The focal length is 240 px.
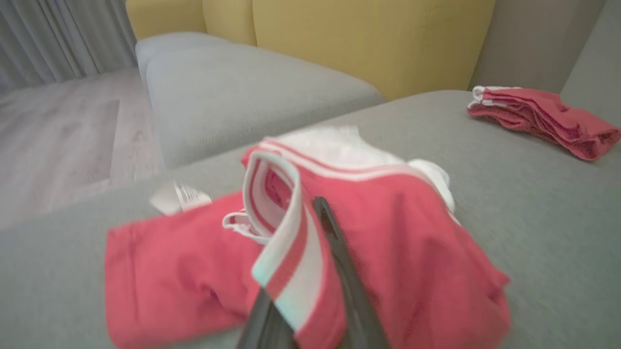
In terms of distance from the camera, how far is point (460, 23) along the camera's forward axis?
22.69 inches

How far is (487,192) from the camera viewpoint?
0.22 metres

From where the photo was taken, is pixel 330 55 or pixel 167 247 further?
pixel 330 55

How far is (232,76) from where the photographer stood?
665 mm

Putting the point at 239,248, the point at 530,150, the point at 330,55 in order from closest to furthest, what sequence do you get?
the point at 239,248 < the point at 530,150 < the point at 330,55

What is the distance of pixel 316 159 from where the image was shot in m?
0.15

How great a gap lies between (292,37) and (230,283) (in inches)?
44.69

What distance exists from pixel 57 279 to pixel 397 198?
0.25 metres

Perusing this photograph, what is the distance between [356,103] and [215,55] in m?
0.66

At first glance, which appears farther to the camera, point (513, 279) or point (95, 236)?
point (95, 236)

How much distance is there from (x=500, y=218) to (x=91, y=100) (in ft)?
8.36

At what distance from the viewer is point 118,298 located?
0.14 metres

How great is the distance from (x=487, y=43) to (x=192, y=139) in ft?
2.83

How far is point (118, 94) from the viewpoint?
1857 mm

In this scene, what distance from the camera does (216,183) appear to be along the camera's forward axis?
25.4 cm

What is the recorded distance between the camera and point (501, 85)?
0.70 m

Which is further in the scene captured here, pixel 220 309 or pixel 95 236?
pixel 95 236

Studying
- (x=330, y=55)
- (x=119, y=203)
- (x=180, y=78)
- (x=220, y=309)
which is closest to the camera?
(x=220, y=309)

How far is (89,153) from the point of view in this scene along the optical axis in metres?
1.10

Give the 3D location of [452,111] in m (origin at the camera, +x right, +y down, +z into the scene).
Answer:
(0.235, -0.122, 0.389)

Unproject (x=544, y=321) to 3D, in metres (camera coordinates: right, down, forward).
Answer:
(0.143, 0.084, 0.137)

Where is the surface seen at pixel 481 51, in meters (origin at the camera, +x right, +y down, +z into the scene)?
(0.524, -0.412, 0.709)

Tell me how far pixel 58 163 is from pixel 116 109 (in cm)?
68.4
